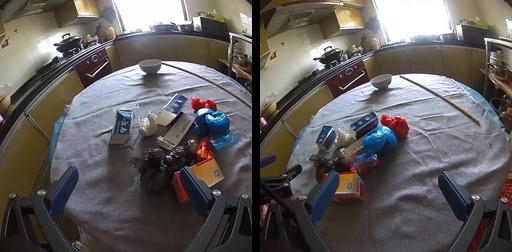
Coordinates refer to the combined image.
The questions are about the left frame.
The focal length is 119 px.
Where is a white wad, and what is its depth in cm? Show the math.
Location: (148, 126)
Edges: (144, 136), (152, 113)
Size in the image = √((152 - 144)² + (136 - 113)²) = 24 px
Real size ≈ 5.8 cm
Distance = focal length × real size / size in the image = 119 × 5.8 / 24 = 28.8 cm
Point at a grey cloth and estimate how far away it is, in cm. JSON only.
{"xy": [99, 184], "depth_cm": 23.9}
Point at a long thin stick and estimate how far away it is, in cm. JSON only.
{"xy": [211, 81], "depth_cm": 39.5}
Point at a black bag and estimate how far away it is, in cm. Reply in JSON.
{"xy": [153, 170], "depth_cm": 19.0}
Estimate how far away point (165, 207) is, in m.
0.180
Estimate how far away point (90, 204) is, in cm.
21.0
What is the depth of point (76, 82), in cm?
65.9
